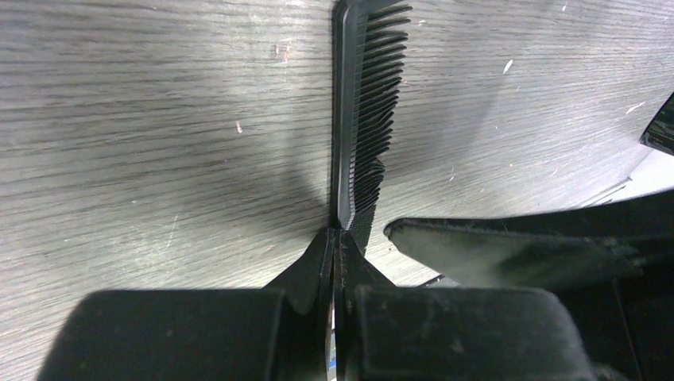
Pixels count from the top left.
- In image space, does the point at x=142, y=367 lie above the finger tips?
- no
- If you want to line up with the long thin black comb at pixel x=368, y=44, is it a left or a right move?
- right
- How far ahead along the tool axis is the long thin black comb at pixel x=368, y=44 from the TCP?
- about 1.0 centimetres
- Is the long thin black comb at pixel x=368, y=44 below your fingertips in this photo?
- no
